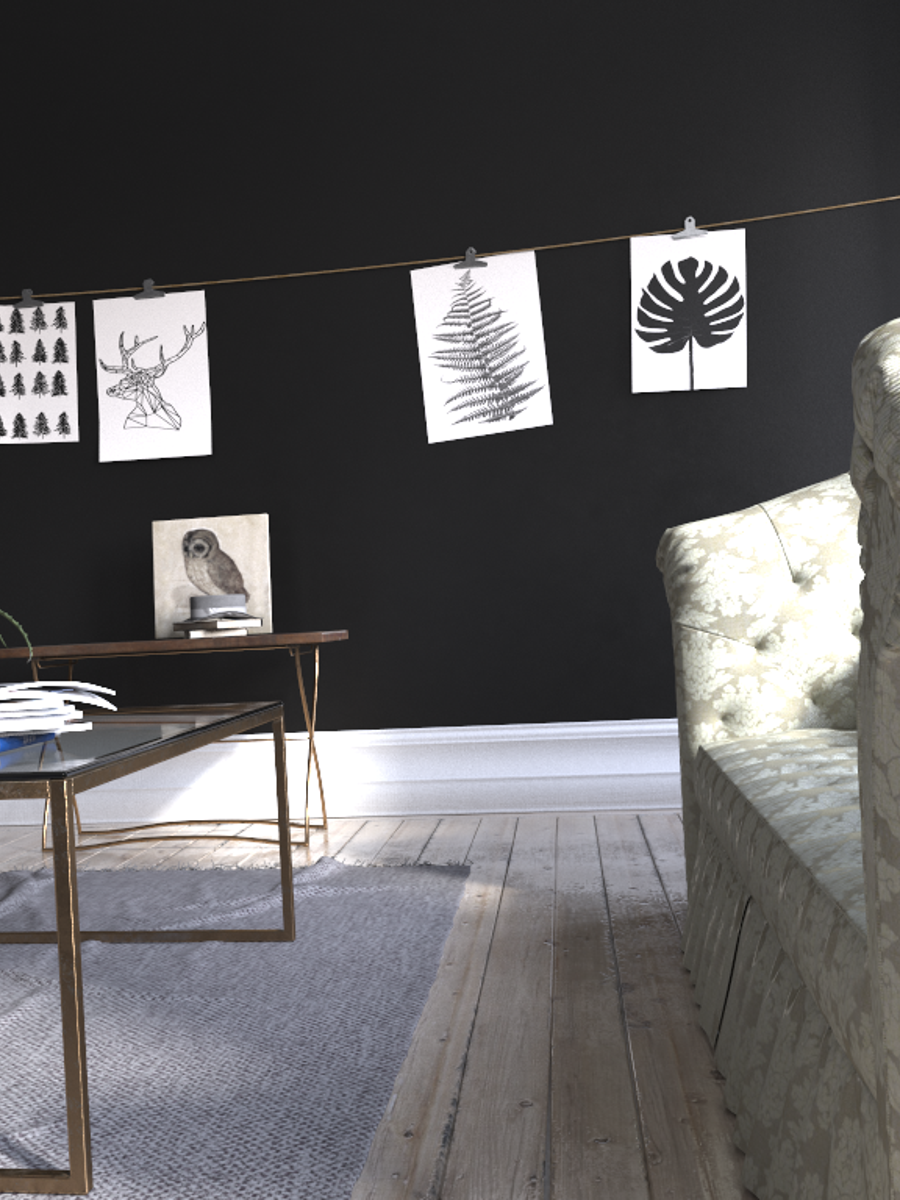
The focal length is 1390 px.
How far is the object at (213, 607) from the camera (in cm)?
482.4
